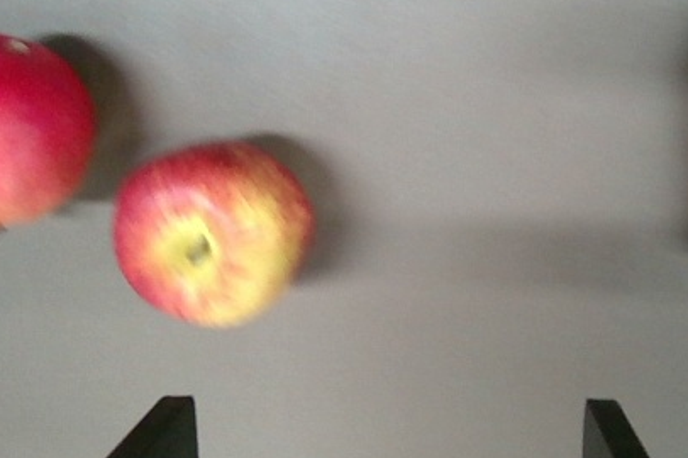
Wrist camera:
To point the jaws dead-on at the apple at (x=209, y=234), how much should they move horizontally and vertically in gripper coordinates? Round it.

Go 7 centimeters left and 4 centimeters up.

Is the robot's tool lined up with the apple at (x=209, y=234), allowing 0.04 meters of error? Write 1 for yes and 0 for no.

0

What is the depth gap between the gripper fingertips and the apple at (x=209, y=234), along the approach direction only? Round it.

8 centimeters along the approach axis.

